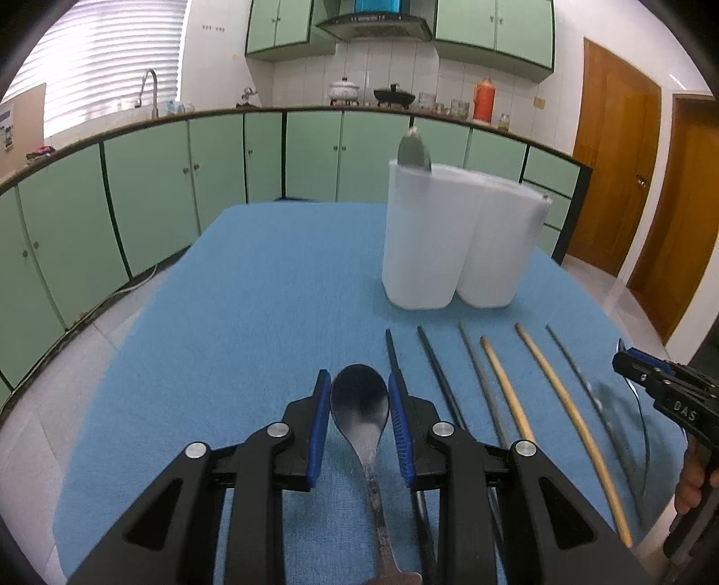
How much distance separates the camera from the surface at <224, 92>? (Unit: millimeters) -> Close to 1472 mm.
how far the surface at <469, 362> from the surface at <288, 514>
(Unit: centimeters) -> Just about 16.4 cm.
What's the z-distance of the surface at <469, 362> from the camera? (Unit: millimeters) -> Roughly 200 mm.
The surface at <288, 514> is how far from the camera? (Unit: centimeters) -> That's 10.7 cm.
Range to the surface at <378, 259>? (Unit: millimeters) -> The camera is 313 mm from the surface at <378, 259>.
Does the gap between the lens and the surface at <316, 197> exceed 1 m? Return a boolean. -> True
